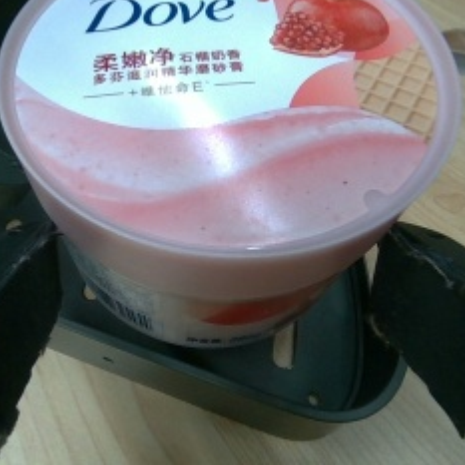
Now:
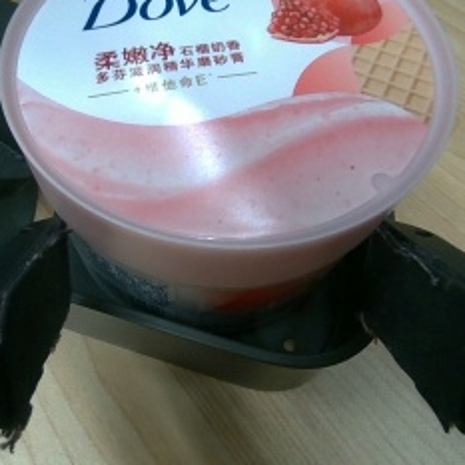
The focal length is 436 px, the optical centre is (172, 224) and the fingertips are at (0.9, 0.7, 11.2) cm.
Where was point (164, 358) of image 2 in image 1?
[204, 406]
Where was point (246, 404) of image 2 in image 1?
[275, 451]
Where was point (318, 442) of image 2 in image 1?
out of view
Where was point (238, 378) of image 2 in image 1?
[267, 426]
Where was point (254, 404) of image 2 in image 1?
[282, 452]
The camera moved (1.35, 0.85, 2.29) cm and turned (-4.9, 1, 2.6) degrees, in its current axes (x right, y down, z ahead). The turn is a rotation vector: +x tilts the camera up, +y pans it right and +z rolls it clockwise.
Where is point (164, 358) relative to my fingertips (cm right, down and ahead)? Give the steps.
Same point in image 1: (204, 406)
Lens distortion: small
With the camera's turn undone = (204, 406) rotated by (4.9, -1, -2.6) degrees = (203, 362)
Shift in x = 203 - 164 = 39 px
Pixels from centre = 203 - 172 = 31 px
Depth = (focal length * move right - pixels from centre * move ahead) / shift = (436 * 1.35 - 31 * 2.29) / 39 = (588.6 - 70.99) / 39 = 517.61 / 39 = 13.3 cm
Right of the camera = (x - centre x) * depth / focal length = (164 - 172) * 13.3 / 436 = -0.2 cm
Down from the camera = (y - centre y) * depth / focal length = (358 - 224) * 13.3 / 436 = 4.1 cm
Offset = (right, down, depth) - fingertips = (-0.2, 4.1, 13.3) - (0.9, 0.7, 11.2) = (-1.1, 3.4, 2.1) cm
Is that point where the fingertips would close? no
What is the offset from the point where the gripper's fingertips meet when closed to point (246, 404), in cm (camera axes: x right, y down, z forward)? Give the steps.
Same point in image 1: (275, 451)
Lens distortion: small
With the camera's turn undone = (275, 451) rotated by (4.9, -1, -2.6) degrees = (272, 400)
Shift in x = 272 - 246 = 26 px
Pixels from centre = 272 - 172 = 100 px
Depth = (focal length * move right - pixels from centre * move ahead) / shift = (436 * 1.35 - 100 * 2.29) / 26 = (588.6 - 229) / 26 = 359.6 / 26 = 13.8 cm
Right of the camera = (x - centre x) * depth / focal length = (246 - 172) * 13.8 / 436 = 2.3 cm
Down from the camera = (y - centre y) * depth / focal length = (404 - 224) * 13.8 / 436 = 5.7 cm
Offset = (right, down, depth) - fingertips = (2.3, 5.7, 13.8) - (0.9, 0.7, 11.2) = (1.4, 5.0, 2.6) cm
Is that point where the fingertips would close? no
